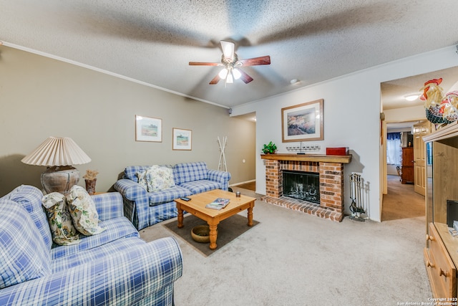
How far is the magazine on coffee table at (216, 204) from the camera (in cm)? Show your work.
Endpoints: (205, 207), (229, 200)
Real size ≈ 33.2 cm
Apparent size = √((229 − 205)² + (207 − 200)²) = 25 px
Focal length ≈ 160 px
Depth = focal length × real size ÷ apparent size = 160 × 33.2 ÷ 25 = 212.5 cm
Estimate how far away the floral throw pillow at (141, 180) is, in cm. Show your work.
Endpoints: (143, 169), (145, 190)
Real size ≈ 36.4 cm
Apparent size = √((145 − 143)² + (190 − 169)²) = 21 px
Depth = focal length × real size ÷ apparent size = 160 × 36.4 ÷ 21 = 277.3 cm
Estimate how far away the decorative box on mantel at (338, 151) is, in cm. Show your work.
Endpoints: (325, 151), (348, 151)
Real size ≈ 39.9 cm
Apparent size = 348 − 325 = 23 px
Depth = focal length × real size ÷ apparent size = 160 × 39.9 ÷ 23 = 277.6 cm
